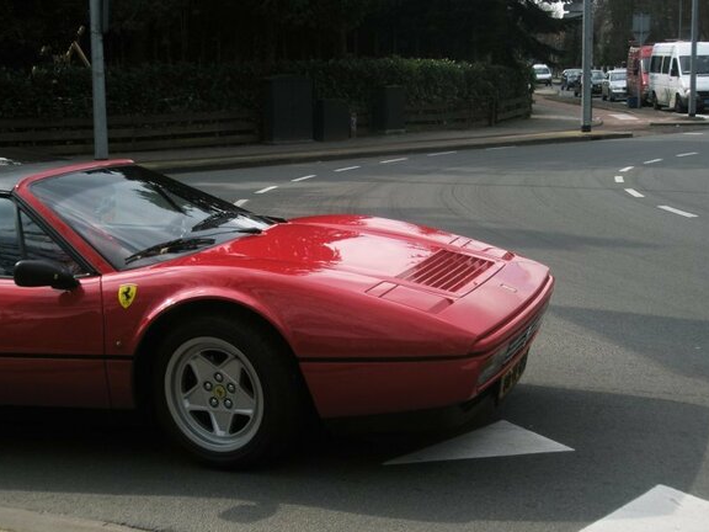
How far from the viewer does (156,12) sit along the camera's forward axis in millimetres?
26349

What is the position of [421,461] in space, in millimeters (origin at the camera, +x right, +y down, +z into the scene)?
(282, 821, 4466)

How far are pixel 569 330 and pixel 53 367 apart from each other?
3.49 meters

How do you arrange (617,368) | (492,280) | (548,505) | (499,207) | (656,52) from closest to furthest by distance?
(548,505) → (492,280) → (617,368) → (499,207) → (656,52)

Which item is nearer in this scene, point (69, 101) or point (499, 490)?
point (499, 490)

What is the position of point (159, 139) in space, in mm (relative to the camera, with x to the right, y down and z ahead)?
(-4870, -3150, 26568)

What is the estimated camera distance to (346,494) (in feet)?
13.7

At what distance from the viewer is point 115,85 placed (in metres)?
25.9

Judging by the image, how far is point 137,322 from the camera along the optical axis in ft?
14.4

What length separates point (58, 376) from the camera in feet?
14.8

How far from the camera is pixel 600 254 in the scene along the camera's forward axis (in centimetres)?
984

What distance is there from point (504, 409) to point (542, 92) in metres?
69.6

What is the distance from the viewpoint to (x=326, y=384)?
4.15 metres

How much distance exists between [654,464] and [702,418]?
708mm

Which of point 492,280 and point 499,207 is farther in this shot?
point 499,207

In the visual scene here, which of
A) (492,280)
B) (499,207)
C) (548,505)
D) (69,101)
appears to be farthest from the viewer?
(69,101)

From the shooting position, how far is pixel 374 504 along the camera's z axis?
405 centimetres

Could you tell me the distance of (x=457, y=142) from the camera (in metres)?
27.2

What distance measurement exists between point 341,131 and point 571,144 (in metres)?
6.16

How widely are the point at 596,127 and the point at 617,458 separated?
30065mm

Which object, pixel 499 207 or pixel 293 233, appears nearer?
pixel 293 233

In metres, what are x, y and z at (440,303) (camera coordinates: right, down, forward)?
(0.34, 0.15, 4.24)

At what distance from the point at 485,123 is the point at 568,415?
30.4 metres
